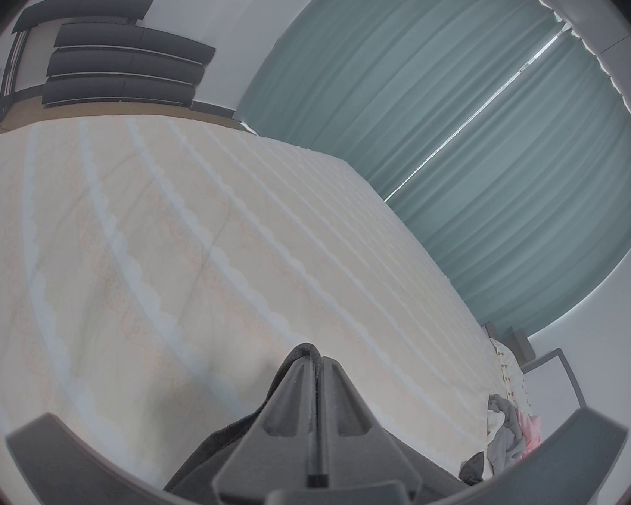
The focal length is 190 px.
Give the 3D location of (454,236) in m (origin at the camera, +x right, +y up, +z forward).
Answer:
(0.938, 0.117, 1.132)

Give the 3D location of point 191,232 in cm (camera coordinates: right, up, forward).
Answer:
(-12.4, 2.1, 17.4)

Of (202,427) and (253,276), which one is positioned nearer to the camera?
(202,427)

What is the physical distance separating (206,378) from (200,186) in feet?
0.712

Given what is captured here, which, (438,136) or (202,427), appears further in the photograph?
(438,136)

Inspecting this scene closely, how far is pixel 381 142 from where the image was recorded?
1180 millimetres

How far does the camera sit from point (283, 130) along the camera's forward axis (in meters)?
1.466

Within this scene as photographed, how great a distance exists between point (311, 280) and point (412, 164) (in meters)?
1.261

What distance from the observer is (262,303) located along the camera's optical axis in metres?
0.176

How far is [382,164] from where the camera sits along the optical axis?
1.219 m

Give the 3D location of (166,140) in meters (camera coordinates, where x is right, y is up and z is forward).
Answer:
(-0.229, 0.176, 0.229)

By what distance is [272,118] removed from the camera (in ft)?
4.845

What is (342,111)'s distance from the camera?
122.5cm

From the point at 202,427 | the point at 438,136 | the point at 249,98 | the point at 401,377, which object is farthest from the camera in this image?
the point at 249,98

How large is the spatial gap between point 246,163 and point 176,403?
36.0 cm

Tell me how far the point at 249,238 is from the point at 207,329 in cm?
11.7

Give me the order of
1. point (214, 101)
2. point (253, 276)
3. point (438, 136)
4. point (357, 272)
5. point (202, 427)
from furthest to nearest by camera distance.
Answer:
1. point (214, 101)
2. point (438, 136)
3. point (357, 272)
4. point (253, 276)
5. point (202, 427)

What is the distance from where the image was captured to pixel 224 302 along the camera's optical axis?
15.3cm

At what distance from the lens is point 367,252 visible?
0.405 meters

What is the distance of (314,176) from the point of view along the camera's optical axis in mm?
512

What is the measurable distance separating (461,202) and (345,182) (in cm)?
90.9

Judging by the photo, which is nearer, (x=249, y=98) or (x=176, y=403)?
(x=176, y=403)

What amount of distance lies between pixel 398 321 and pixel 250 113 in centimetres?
203.6
